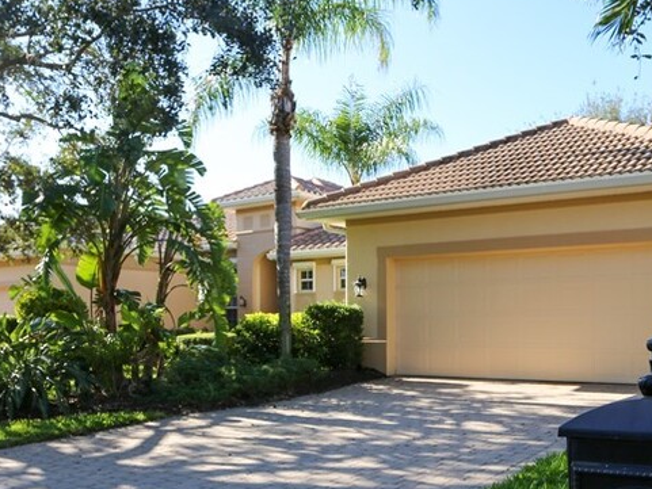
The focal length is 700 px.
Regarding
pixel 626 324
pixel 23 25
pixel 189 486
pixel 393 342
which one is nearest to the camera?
pixel 189 486

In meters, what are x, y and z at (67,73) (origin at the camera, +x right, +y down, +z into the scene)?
(-3.79, -2.44, 10.78)

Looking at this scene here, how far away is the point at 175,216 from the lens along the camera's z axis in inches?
430

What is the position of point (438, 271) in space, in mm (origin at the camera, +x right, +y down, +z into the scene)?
(2159, 560, 13545)

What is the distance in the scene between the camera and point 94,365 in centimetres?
1022

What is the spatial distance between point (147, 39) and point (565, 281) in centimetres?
771

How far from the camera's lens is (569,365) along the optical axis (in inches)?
474

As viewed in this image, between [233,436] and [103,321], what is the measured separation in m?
3.73

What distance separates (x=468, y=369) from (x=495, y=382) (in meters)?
0.69

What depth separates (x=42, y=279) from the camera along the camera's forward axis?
10.9 meters

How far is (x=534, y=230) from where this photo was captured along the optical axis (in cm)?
1239

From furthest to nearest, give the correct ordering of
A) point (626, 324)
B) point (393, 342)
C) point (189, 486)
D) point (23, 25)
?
point (393, 342) → point (626, 324) → point (23, 25) → point (189, 486)

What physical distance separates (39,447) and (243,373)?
4093mm

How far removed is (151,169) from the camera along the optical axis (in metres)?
10.8

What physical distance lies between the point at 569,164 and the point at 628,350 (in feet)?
10.9

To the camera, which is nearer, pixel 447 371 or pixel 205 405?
pixel 205 405

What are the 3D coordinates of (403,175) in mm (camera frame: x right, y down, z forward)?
(1618, -1384, 15044)

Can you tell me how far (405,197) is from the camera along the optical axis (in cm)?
1328

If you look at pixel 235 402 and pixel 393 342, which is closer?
pixel 235 402

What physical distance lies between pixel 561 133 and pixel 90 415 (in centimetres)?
1071

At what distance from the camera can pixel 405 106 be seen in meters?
23.7

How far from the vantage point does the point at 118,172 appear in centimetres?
1053
